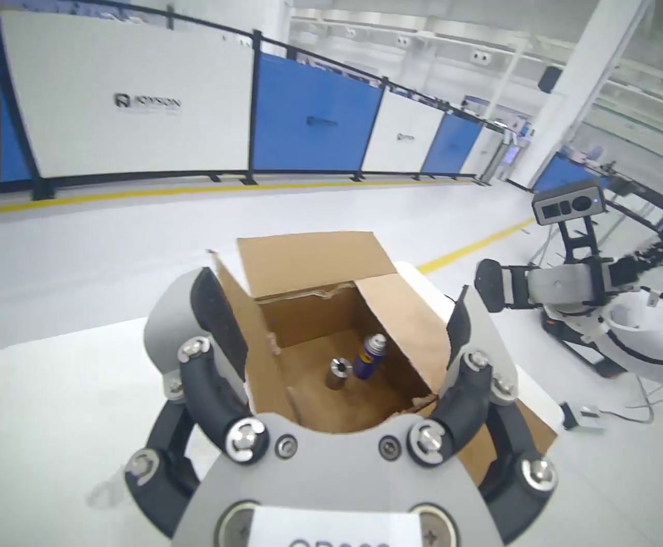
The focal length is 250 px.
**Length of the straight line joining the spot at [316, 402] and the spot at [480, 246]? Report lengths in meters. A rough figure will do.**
2.8 m

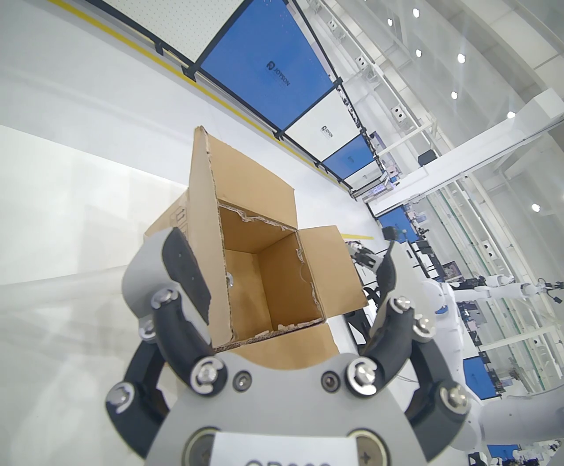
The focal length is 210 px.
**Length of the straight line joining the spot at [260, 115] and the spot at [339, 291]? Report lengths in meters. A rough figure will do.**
2.9 m

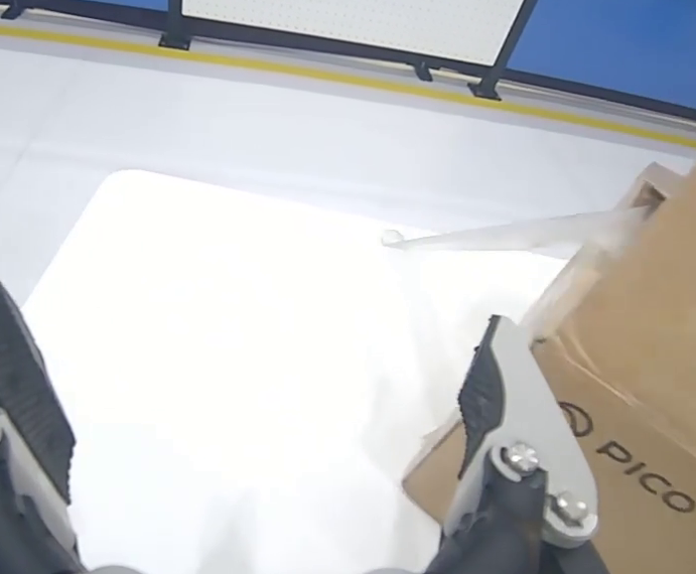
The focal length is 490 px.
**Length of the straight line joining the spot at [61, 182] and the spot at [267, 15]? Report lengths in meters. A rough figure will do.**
1.2 m

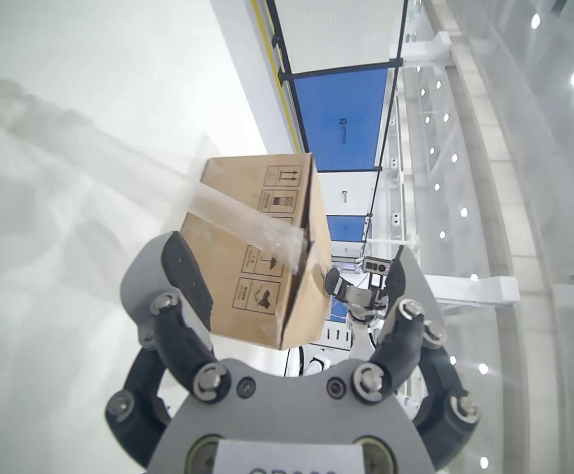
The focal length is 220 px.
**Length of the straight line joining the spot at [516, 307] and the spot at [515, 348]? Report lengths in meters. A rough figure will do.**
0.9 m

